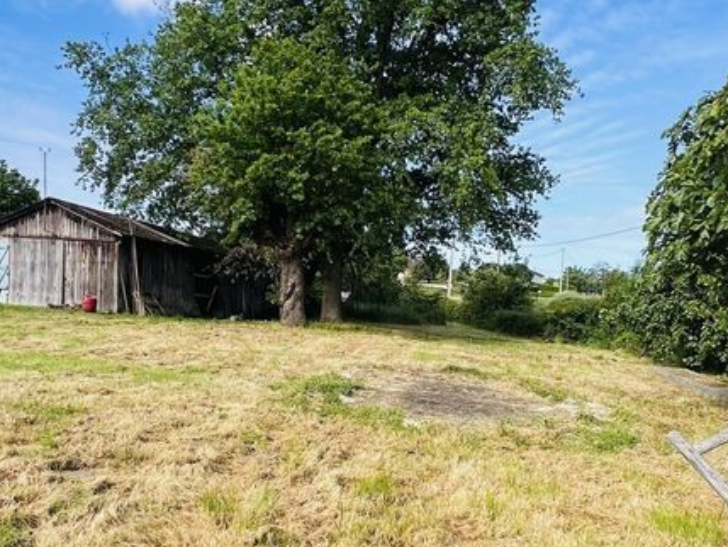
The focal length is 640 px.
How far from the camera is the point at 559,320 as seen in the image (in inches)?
1163

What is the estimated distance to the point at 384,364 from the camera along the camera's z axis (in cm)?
1147

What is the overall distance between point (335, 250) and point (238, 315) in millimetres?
7306

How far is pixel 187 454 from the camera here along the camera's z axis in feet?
15.5

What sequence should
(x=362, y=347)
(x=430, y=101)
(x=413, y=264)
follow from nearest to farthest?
(x=362, y=347)
(x=430, y=101)
(x=413, y=264)

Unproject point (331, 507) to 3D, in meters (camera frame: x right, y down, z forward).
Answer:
(-0.21, 1.52, 3.89)

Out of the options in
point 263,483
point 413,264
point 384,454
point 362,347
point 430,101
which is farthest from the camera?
point 413,264

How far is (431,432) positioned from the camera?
6.19 m

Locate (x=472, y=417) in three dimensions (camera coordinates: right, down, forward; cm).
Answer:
(125, 174, 730)

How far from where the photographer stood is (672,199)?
792 cm

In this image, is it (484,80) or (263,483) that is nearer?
(263,483)

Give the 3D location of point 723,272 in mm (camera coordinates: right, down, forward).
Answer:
(4421, 89, 8068)

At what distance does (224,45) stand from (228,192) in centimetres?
524

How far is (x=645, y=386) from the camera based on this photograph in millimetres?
11780

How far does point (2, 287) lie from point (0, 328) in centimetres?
1142

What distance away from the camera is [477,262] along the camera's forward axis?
22.0 m

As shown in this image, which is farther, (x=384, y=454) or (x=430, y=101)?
(x=430, y=101)

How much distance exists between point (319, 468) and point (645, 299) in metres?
15.5

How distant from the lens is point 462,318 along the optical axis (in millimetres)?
33471

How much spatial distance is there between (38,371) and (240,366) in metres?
2.91

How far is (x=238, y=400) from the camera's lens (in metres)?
6.98

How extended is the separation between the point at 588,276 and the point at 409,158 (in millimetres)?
38432

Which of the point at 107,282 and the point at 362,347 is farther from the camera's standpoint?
the point at 107,282
